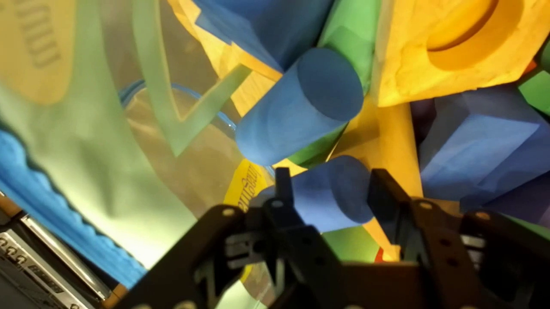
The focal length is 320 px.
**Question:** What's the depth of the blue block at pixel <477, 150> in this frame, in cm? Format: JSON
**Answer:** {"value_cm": 17.8}

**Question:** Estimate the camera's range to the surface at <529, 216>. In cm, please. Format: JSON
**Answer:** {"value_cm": 19.7}

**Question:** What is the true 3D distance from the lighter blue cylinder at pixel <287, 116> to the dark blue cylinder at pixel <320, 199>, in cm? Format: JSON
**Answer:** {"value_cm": 4.6}

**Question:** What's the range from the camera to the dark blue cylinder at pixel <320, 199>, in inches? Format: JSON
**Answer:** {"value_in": 6.5}

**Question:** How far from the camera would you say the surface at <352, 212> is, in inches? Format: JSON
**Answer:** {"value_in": 6.3}

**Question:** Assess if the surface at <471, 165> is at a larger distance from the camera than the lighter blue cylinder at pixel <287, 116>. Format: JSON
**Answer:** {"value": true}

